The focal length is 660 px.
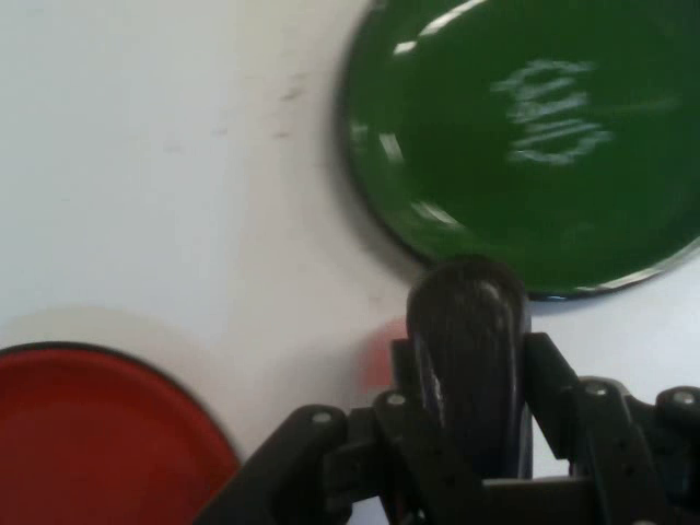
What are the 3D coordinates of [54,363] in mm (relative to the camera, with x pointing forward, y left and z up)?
(343, 152, -53)

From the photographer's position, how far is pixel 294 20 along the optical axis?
1.331 ft

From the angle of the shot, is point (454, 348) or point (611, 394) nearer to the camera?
point (611, 394)

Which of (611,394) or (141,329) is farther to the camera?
(141,329)

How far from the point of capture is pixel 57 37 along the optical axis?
42.3 centimetres

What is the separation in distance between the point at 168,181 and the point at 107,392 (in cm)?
12.5

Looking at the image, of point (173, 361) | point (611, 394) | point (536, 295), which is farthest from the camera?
point (173, 361)

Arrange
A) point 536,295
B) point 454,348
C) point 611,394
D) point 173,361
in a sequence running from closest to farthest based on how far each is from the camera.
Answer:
point 611,394
point 454,348
point 536,295
point 173,361

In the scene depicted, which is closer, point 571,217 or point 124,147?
point 571,217

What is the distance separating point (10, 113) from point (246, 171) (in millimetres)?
157

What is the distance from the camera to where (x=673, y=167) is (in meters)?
0.355

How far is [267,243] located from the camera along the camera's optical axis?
0.377 meters

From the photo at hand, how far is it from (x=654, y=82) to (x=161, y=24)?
0.963ft

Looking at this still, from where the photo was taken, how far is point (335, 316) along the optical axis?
36.3 centimetres

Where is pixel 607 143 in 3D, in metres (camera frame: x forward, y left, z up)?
(0.364, -0.140, 0.065)

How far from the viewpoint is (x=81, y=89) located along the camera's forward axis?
412 mm

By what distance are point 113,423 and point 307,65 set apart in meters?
0.233

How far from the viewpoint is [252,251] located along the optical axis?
0.377m

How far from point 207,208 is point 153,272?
0.048 metres

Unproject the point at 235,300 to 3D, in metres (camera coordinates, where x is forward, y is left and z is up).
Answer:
(0.372, 0.065, -0.022)

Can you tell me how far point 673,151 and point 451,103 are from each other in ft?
0.398

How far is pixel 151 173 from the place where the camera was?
15.53 inches

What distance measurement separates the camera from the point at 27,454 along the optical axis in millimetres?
361
